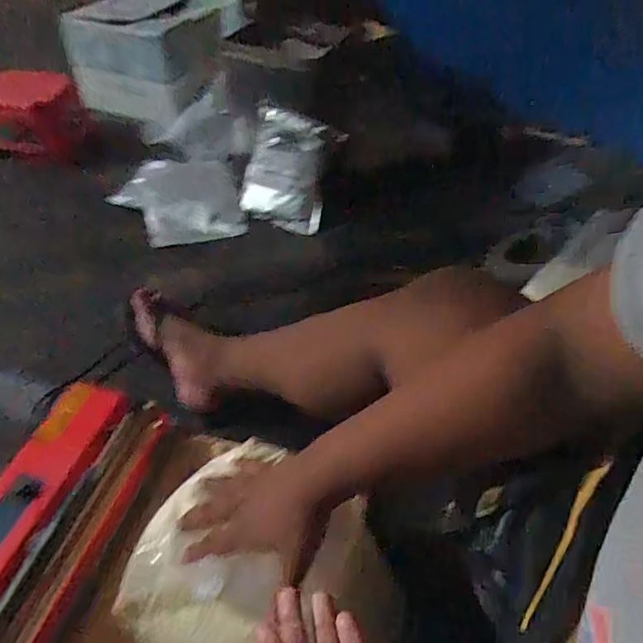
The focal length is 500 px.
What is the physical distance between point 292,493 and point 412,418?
0.444 feet

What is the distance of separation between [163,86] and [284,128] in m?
0.47

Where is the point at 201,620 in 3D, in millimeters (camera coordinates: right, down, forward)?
(-117, 292, 488)

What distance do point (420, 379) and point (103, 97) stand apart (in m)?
1.49

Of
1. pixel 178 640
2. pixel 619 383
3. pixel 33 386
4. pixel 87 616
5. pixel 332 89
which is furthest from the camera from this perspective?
pixel 332 89

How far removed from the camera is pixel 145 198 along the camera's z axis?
1.15 metres

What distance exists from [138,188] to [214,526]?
89.0 cm

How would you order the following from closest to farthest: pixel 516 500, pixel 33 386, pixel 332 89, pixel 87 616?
pixel 516 500 < pixel 87 616 < pixel 33 386 < pixel 332 89

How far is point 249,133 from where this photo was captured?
119.3 centimetres

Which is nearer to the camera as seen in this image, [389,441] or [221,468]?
[389,441]

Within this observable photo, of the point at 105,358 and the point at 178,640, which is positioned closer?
the point at 178,640

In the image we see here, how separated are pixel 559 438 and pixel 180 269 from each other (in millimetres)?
910

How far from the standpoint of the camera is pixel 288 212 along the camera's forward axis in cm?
112.3

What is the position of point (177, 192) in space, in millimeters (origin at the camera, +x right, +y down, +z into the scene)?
(-331, -295, 1147)

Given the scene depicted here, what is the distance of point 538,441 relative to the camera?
16.46 inches

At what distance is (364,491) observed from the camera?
458 millimetres

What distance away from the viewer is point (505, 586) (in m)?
0.42

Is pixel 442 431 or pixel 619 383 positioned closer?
pixel 619 383

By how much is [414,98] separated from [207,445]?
83.7 centimetres

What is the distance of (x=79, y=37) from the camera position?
1346 mm

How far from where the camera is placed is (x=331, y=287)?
1111 mm

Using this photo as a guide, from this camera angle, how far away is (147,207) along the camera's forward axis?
1.14 metres

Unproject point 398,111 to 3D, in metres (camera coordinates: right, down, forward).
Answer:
(0.176, -0.480, 1.141)
